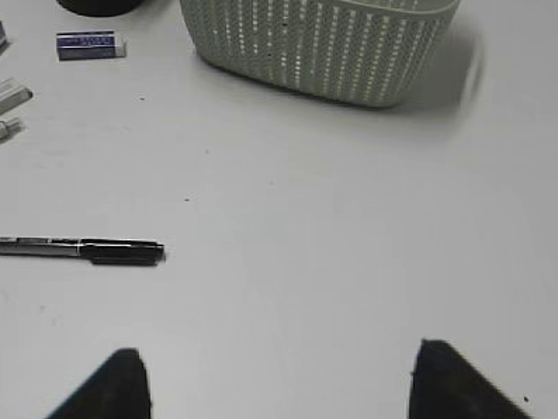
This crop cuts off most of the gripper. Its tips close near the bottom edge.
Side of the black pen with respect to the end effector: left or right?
left
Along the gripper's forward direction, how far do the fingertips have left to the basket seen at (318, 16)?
14.8 inches
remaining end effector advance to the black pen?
10.9 inches
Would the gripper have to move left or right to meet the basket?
right
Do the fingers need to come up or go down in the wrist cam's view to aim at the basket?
up
